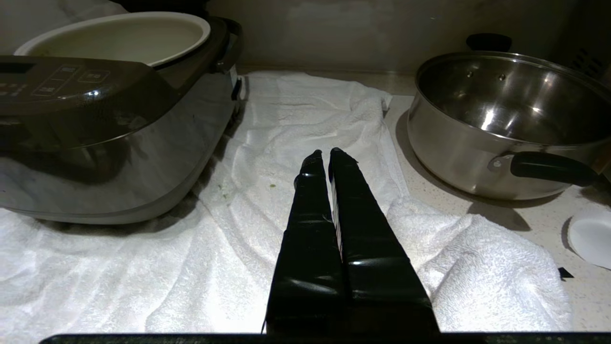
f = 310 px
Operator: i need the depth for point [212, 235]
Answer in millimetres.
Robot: The depth is 367 mm.
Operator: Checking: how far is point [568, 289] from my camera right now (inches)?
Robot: It's roughly 13.5 in from the lens.
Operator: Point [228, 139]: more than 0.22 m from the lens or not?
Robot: yes
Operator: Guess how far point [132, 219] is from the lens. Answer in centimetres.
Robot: Somewhere near 34.1 cm.
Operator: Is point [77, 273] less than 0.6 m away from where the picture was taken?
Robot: yes
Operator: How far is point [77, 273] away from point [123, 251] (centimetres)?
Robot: Somewhere around 4.9 cm.
